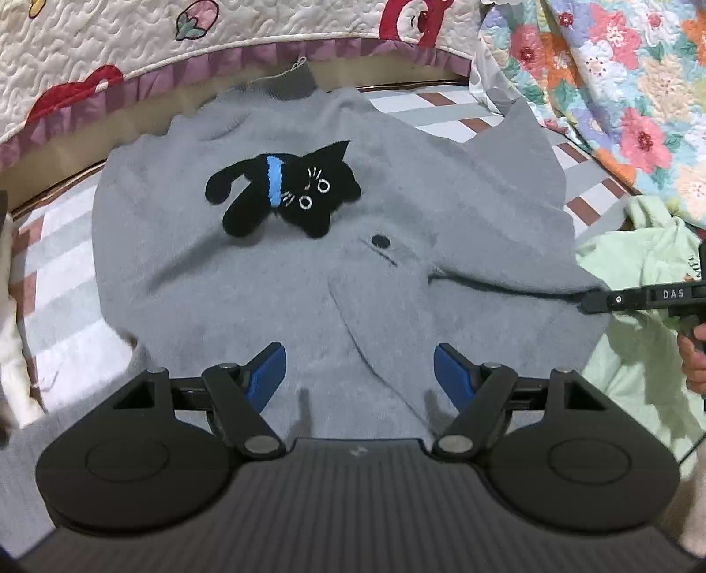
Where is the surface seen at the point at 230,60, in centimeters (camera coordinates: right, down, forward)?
(-20.3, -35.5, 43.1)

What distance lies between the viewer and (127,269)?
311 mm

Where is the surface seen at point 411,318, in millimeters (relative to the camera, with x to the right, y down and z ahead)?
(51, 38, 291)

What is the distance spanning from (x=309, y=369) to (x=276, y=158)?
22.9cm

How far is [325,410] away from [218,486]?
7.99 inches

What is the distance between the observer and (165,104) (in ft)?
1.40

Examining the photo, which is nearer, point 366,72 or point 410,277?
point 410,277

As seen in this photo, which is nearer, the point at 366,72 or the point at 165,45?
the point at 165,45

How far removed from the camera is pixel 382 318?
29.1 cm

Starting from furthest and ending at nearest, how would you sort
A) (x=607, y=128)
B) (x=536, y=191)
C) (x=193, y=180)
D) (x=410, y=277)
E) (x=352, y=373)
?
1. (x=607, y=128)
2. (x=536, y=191)
3. (x=193, y=180)
4. (x=410, y=277)
5. (x=352, y=373)

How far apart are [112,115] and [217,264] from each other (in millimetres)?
360

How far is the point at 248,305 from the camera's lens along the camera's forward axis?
0.30 metres

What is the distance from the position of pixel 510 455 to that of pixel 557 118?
0.87m

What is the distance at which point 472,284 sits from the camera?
32.6 centimetres

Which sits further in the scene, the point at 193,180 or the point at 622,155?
the point at 622,155

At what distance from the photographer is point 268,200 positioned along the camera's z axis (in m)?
0.33

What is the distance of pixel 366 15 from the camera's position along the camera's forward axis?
0.48 meters

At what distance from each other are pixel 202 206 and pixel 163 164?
0.16m

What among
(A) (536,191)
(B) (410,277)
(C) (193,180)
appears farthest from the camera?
(A) (536,191)

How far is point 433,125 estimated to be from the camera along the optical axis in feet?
1.83

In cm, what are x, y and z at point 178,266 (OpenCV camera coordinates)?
(-17.7, -1.0, 30.1)

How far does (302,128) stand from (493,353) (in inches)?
16.35

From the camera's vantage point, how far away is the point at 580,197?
500 millimetres
